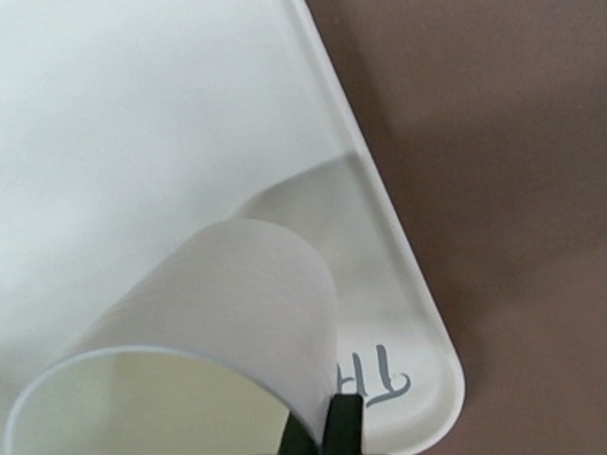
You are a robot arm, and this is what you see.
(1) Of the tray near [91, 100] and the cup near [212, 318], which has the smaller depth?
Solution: the cup
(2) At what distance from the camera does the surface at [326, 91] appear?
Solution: 20.5 centimetres
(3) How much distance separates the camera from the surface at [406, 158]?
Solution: 21.5 centimetres
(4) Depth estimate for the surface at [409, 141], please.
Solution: 21.2 centimetres
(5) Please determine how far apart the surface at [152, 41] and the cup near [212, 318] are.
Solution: 11.3 centimetres
